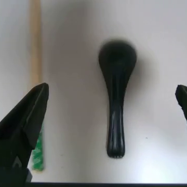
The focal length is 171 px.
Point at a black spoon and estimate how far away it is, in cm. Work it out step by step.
Location: (115, 108)
Endpoints: (117, 40), (117, 158)
Apparent size = 158 - 40 = 118 px
True size: about 15.0 cm
Distance = focal length * true size / apparent size = 171 * 15.0 / 118 = 21.7 cm
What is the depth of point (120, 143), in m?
0.208
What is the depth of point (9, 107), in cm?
21.9
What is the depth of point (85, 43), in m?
0.227
